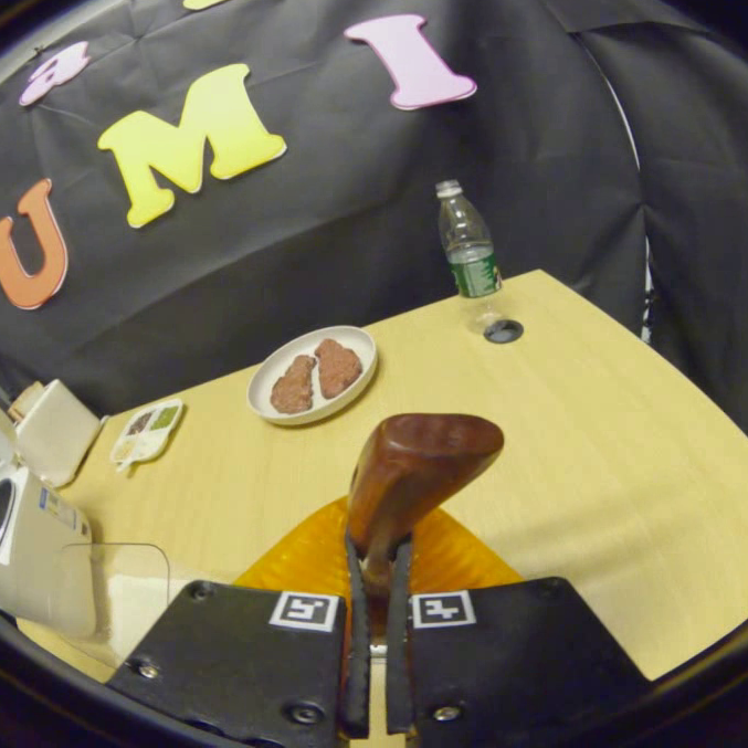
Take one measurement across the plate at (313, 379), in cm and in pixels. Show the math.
Actual span ≈ 20.5 cm
Edges: (250, 408), (375, 345)
Apparent span = √((375 - 250)² + (408 - 345)²) = 140 px
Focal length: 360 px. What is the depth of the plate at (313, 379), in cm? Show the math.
Depth = focal length · actual span / apparent span = 360 · 20.5 / 140 = 52.7 cm
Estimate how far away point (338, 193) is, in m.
0.579
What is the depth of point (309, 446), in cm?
39.8
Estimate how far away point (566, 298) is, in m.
0.455
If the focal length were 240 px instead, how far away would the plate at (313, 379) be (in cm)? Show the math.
Depth = focal length · actual span / apparent span = 240 · 20.5 / 140 = 35.1 cm
